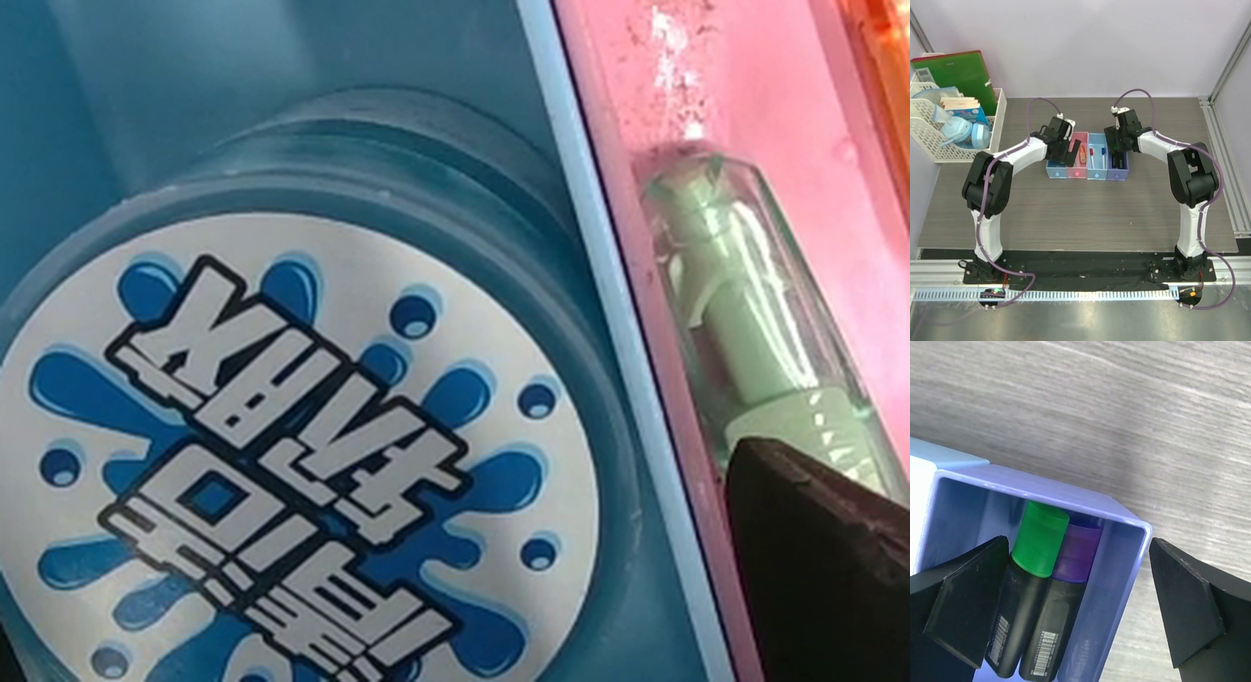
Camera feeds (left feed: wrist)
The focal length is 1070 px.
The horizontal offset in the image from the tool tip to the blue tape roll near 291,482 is 1 cm left.
